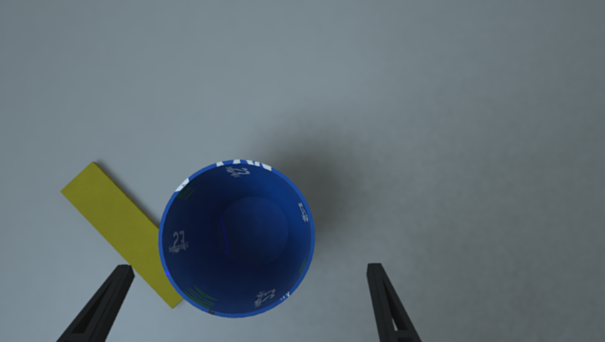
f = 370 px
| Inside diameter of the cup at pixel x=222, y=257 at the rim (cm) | 6.2 |
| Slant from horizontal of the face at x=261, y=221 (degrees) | 0 |
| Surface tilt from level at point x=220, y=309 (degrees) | 88 |
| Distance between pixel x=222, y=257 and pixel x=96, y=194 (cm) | 8.2 |
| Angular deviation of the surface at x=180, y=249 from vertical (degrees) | 5 |
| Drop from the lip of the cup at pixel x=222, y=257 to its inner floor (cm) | 6.0 |
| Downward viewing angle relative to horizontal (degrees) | 83 |
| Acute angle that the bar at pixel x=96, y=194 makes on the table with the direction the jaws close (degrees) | 45 |
